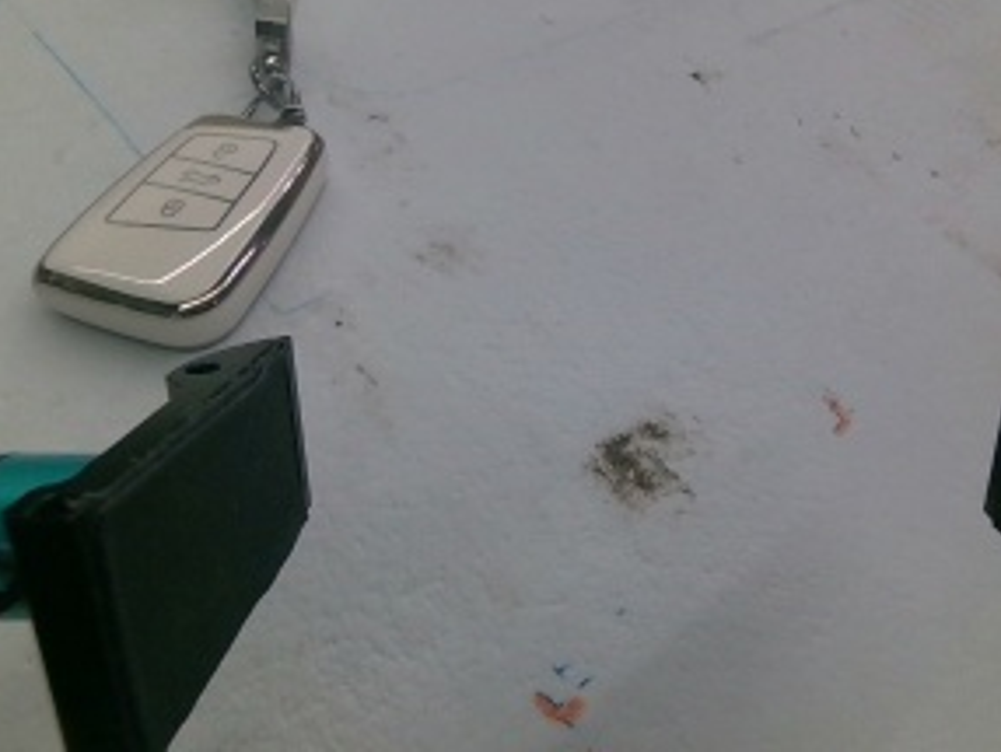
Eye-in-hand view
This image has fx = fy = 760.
To drag the fob across to the orange fleck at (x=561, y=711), does it go up or down in the image?
A. up
B. down

B

In the photo, is the fob right or left of the orange fleck?
A. right
B. left

B

